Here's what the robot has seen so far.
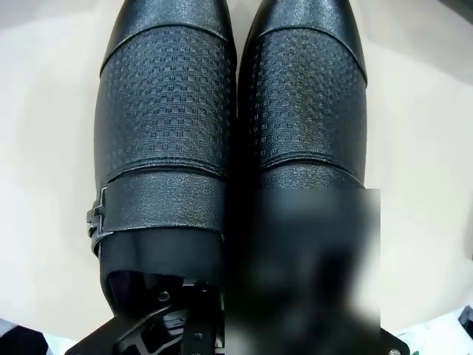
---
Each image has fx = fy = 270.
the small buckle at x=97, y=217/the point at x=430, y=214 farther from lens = the point at x=430, y=214
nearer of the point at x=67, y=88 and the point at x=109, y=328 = the point at x=109, y=328
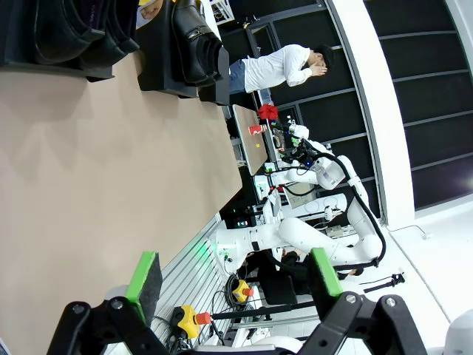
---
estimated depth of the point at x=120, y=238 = 418 millimetres
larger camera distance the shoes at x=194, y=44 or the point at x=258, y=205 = the point at x=258, y=205
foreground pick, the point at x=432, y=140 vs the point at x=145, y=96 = the point at x=145, y=96
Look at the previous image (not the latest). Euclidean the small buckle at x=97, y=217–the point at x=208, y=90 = 76 millimetres
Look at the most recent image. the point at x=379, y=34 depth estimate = 3252 millimetres
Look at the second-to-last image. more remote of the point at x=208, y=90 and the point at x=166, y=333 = the point at x=208, y=90
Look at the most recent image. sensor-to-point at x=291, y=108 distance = 4130 millimetres
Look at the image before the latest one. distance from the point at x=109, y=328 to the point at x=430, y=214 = 298 millimetres
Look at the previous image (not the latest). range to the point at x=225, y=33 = 130 millimetres
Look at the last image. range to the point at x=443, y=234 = 3033 millimetres
